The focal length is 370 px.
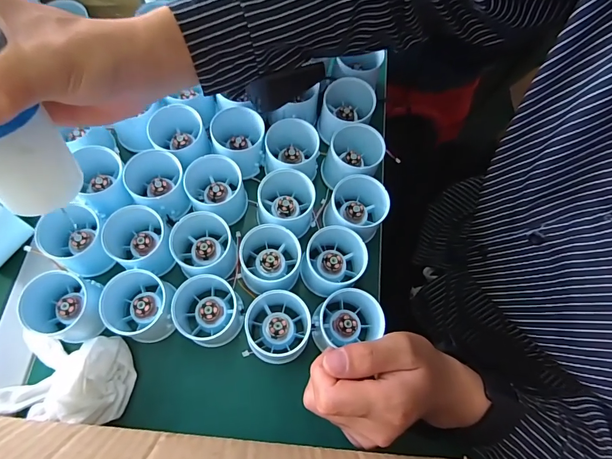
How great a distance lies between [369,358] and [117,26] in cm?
26.9

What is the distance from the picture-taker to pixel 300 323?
13.42 inches

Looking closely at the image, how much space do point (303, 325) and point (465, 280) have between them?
0.282m

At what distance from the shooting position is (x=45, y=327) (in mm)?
307

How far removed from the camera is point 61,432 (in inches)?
9.38

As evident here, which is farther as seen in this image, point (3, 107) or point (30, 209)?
point (30, 209)

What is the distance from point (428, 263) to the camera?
578mm

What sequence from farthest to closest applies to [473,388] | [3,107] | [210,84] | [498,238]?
[498,238]
[473,388]
[210,84]
[3,107]

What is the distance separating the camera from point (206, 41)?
25.6cm

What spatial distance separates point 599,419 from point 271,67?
0.405 m

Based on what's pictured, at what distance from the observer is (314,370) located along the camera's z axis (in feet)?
0.875

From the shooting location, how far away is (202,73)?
270 mm

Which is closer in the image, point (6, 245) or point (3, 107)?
point (3, 107)

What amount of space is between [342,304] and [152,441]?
185mm

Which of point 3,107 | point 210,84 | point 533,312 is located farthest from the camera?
point 533,312

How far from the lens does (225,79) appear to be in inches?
11.27

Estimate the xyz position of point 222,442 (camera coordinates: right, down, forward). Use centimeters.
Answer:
(-5.7, 14.5, 25.2)

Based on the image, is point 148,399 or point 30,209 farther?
point 148,399

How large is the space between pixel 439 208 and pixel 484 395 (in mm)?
328

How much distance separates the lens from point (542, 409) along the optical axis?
1.086 ft

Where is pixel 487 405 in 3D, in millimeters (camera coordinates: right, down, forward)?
(144, 140, 308)

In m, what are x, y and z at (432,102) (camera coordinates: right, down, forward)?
(0.297, -0.301, 0.904)

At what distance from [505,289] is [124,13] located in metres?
0.565
